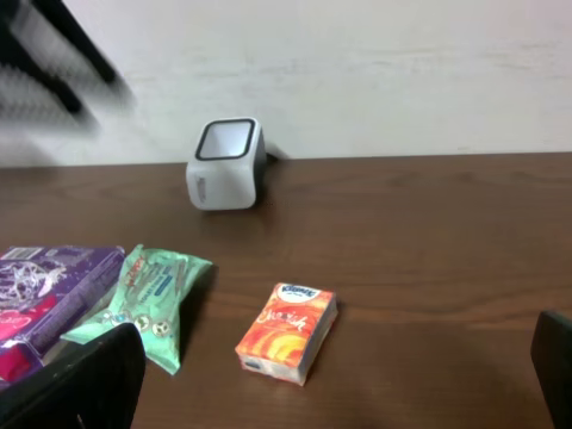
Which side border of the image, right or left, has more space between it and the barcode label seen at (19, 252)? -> right
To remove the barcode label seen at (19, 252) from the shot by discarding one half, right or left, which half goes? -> left
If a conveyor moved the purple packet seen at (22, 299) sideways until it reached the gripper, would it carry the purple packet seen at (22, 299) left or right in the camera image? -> right
